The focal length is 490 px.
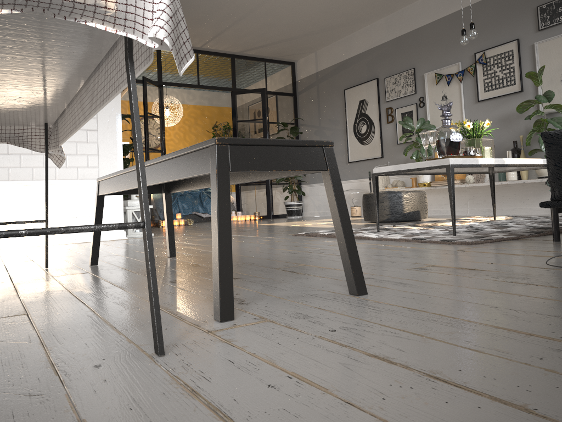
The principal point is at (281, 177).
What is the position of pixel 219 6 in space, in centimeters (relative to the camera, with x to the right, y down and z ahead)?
(-84, -234, 663)

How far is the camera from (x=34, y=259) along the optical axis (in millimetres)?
3085

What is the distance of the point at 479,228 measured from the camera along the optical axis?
3.57 m

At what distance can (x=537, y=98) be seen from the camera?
497 centimetres

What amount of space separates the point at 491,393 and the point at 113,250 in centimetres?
324

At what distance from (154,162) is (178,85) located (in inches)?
267

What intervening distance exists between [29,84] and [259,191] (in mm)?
6841

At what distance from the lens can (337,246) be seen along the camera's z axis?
289 centimetres

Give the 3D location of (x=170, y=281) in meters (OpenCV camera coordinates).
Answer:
(-0.42, 0.40, 1.87)

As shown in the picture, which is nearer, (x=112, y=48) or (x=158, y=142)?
(x=112, y=48)

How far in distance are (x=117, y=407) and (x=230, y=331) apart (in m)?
0.41

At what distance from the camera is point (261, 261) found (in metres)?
2.37

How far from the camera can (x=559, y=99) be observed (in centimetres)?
514

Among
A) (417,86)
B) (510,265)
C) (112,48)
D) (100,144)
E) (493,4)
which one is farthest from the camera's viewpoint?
(417,86)

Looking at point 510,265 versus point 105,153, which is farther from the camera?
point 105,153

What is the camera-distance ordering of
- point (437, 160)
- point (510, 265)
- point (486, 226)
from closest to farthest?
point (510, 265)
point (437, 160)
point (486, 226)

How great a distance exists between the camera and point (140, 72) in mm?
1183

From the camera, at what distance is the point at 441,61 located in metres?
6.47

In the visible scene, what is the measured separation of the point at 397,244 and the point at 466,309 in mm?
1691

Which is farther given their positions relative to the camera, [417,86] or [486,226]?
[417,86]

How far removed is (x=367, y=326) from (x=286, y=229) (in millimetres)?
4042

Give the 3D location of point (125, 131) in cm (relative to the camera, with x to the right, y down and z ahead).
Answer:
(-246, -74, 767)

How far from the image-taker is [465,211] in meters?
6.16
